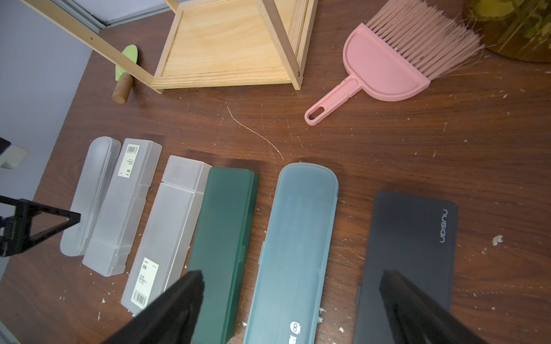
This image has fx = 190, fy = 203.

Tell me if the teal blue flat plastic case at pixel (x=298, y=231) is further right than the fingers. Yes
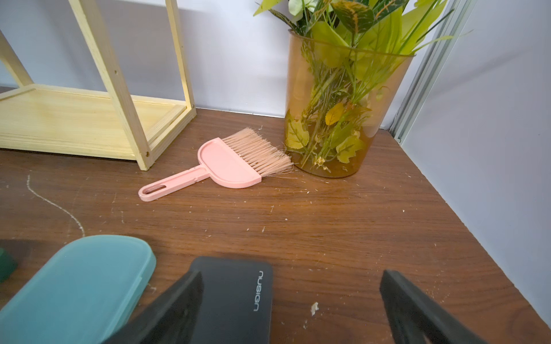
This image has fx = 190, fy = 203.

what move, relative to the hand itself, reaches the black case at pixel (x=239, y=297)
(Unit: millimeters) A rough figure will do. Go 34 millimetres left, 61 millimetres down and 31 millimetres forward.
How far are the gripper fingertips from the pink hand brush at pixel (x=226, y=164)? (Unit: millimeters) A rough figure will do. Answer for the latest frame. Estimated at 237 millimetres.
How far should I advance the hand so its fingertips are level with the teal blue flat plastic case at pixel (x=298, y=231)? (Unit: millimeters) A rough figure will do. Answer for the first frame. 110 millimetres along the approach axis.
